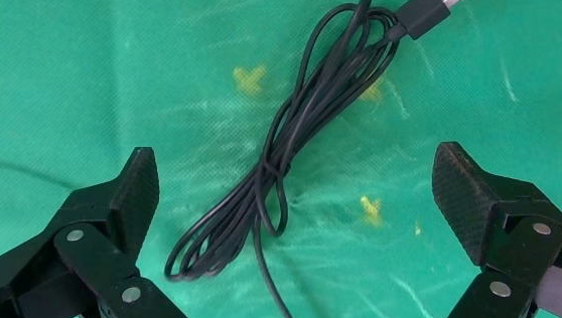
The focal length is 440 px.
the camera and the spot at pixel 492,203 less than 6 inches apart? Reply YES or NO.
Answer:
YES.
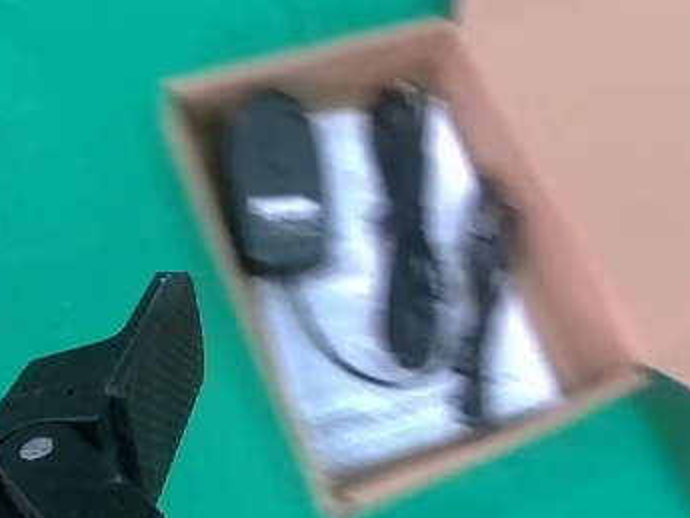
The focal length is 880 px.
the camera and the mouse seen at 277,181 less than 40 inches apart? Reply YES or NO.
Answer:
YES.
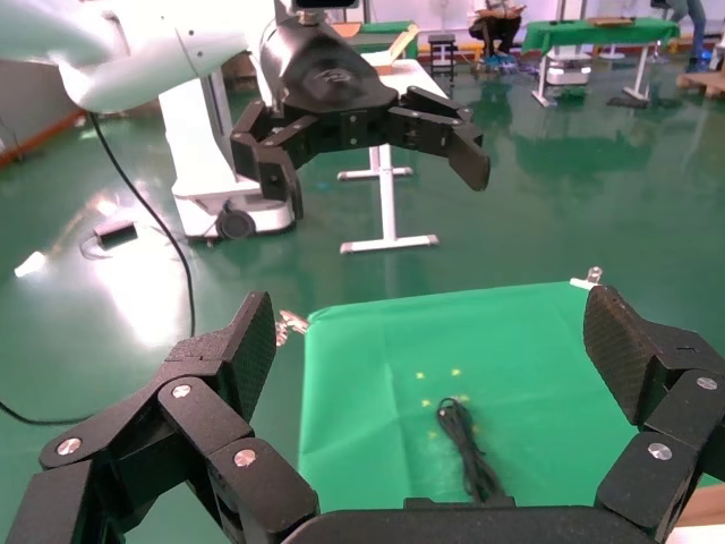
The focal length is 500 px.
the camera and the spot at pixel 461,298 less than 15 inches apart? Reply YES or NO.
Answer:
NO.
